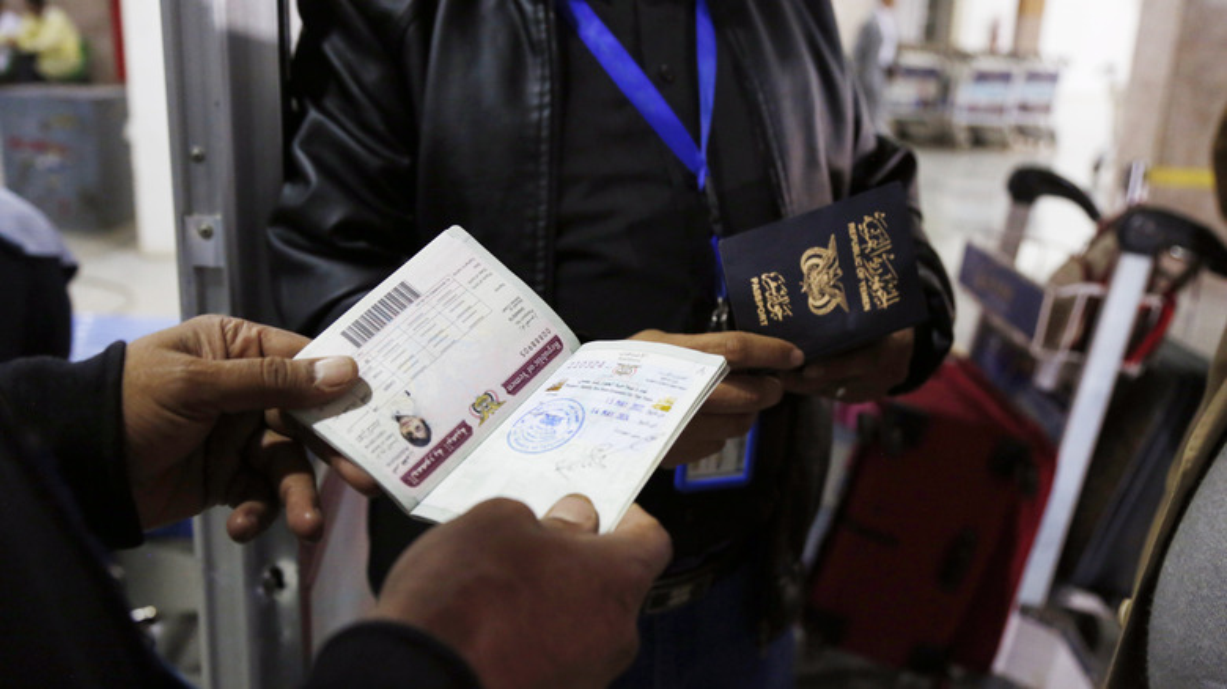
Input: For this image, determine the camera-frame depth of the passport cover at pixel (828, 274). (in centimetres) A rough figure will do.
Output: 74 centimetres
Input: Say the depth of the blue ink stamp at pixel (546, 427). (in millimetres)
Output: 585 millimetres
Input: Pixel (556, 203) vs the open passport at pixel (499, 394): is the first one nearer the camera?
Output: Nope
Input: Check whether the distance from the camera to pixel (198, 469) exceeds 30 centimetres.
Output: Yep
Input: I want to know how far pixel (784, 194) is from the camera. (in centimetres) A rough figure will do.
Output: 84 centimetres
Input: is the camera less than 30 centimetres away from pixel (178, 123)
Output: Nope
